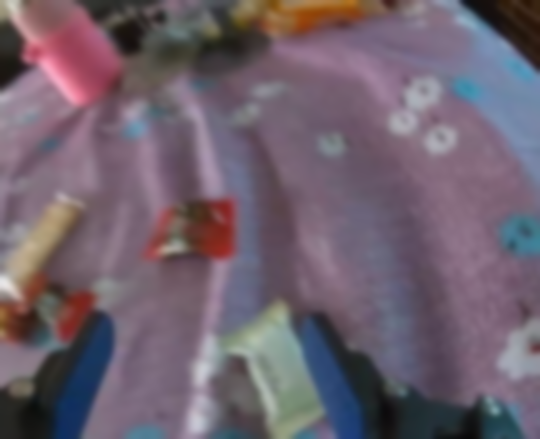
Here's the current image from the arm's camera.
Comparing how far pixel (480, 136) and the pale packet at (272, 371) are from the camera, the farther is pixel (480, 136).
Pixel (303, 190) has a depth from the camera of 199 millimetres.
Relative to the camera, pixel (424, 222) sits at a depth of 169 millimetres.
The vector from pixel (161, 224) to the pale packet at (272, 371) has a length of 115 millimetres.
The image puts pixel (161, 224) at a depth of 207 millimetres.
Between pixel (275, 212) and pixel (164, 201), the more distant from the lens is pixel (164, 201).
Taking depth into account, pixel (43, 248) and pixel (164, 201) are 97 millimetres apart.
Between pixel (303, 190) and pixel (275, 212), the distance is 20 millimetres.
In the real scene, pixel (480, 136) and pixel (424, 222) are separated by 59 millimetres, point to point.
